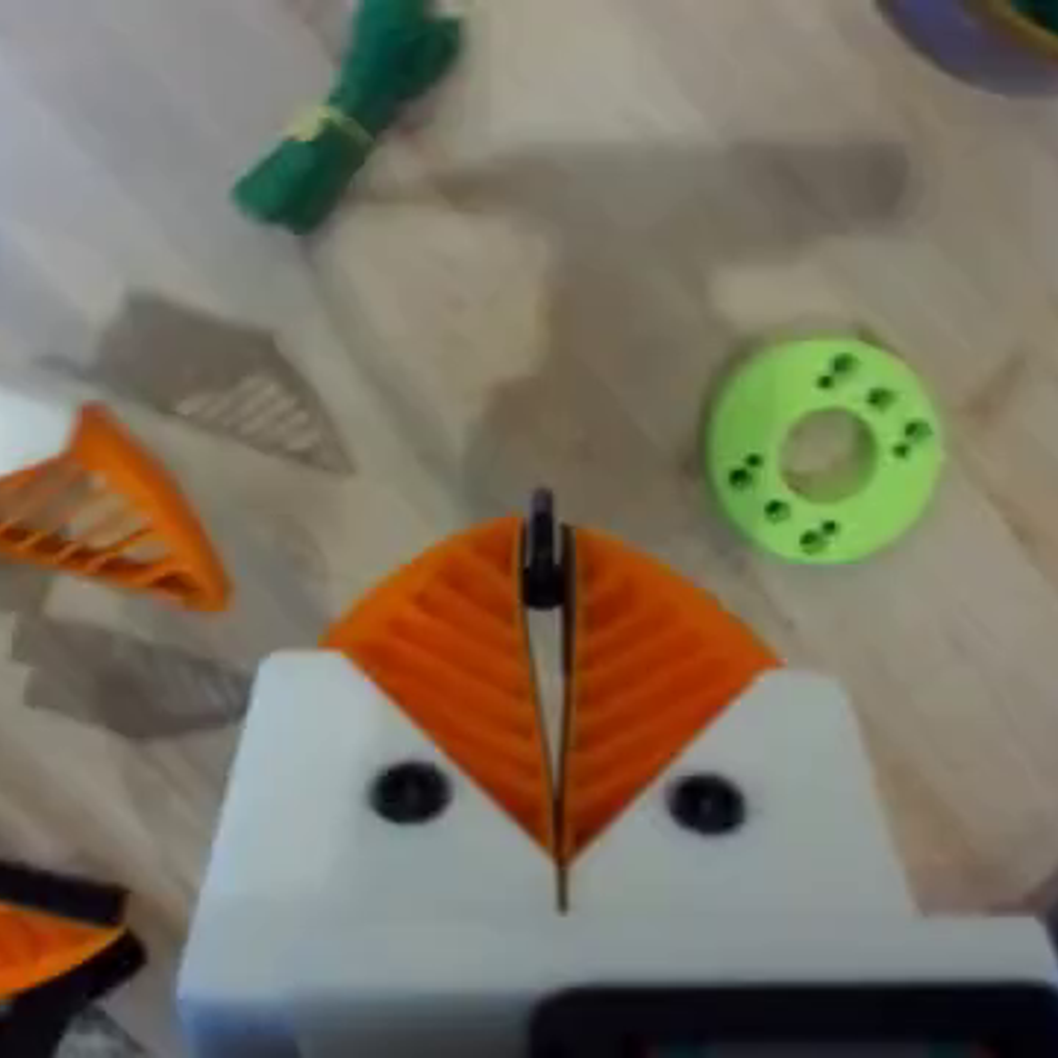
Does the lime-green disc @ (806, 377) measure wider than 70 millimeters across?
Yep
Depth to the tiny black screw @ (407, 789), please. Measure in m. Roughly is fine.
Roughly 0.14 meters
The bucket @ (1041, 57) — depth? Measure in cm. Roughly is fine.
Roughly 31 centimeters
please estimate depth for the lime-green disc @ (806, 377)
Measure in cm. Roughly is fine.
Roughly 40 centimeters
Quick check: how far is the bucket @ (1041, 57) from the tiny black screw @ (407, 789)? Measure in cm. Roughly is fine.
Roughly 29 centimeters
